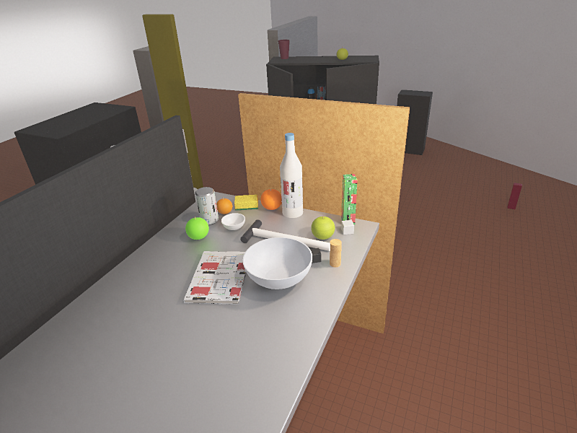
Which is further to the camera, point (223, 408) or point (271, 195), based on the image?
point (271, 195)

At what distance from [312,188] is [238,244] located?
0.61m

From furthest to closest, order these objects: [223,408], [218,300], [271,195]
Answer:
1. [271,195]
2. [218,300]
3. [223,408]

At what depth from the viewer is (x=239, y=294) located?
1138mm

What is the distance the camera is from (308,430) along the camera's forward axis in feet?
5.60

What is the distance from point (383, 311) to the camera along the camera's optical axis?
6.732 ft

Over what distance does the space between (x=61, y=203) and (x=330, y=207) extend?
1093mm

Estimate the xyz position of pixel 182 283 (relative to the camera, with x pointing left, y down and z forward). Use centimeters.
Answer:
(30.9, 19.5, 119.7)

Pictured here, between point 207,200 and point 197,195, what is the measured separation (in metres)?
0.04

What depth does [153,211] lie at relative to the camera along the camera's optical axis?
1530 millimetres

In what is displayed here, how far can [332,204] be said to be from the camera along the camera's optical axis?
1.85 metres

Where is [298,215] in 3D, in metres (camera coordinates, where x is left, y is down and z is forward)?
(-0.038, -0.004, 1.479)

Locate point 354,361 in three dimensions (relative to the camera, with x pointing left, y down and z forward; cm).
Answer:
(-32.0, 70.5, 198.8)

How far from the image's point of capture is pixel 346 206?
137.9cm

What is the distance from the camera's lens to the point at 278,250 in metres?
1.25

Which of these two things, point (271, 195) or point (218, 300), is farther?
point (271, 195)

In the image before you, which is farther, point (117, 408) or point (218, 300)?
point (218, 300)

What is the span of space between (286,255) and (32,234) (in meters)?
0.70

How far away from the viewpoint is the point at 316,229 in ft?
4.33

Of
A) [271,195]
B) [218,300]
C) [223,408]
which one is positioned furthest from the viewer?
[271,195]

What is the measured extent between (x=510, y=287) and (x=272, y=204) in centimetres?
167.9

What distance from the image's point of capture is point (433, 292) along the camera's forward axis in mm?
2372

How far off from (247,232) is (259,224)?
0.227 feet
